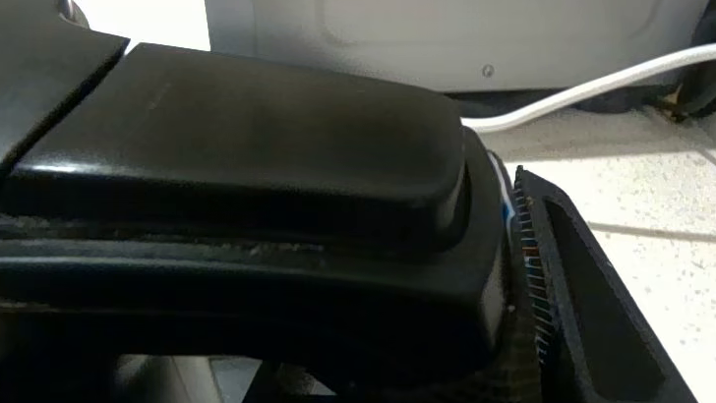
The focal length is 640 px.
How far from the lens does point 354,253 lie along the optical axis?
2.50 inches

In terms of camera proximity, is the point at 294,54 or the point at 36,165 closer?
the point at 36,165

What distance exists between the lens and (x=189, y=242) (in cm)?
6.2

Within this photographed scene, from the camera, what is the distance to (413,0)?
1.319ft

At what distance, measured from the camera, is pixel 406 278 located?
0.062m

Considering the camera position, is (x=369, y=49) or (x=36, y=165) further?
(x=369, y=49)

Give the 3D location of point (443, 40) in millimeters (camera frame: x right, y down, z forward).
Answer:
(58, -107, 424)

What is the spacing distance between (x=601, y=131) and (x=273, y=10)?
9.81 inches

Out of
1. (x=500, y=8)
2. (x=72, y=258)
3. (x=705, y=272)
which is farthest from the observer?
(x=500, y=8)

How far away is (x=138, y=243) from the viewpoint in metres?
0.062

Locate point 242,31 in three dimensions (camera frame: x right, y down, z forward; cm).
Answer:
(-7.0, -10.4, 40.1)

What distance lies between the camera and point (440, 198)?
0.210 feet

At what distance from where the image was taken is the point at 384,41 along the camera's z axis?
41.9 cm

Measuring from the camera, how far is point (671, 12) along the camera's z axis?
16.99 inches

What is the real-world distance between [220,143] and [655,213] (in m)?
0.381

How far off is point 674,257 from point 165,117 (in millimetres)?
359

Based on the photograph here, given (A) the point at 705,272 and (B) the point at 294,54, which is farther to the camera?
(B) the point at 294,54

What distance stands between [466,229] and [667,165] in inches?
16.33

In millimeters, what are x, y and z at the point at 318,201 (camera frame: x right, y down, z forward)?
(-4, 0, 62)

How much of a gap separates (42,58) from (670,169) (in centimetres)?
43.3

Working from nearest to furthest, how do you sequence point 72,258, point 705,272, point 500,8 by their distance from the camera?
point 72,258, point 705,272, point 500,8

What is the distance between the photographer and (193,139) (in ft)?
0.219

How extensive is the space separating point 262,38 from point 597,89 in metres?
0.205
